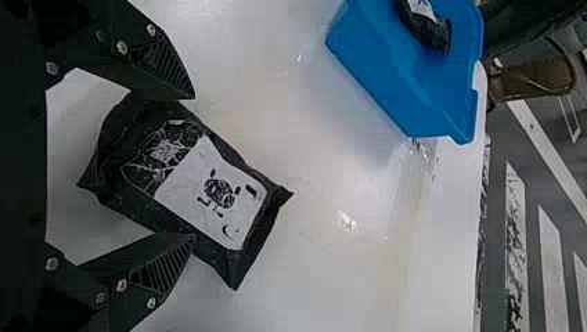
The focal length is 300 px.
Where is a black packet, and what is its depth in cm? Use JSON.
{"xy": [168, 174], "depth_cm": 18.6}
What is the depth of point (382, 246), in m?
0.339
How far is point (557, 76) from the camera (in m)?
1.741
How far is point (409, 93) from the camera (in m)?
0.348
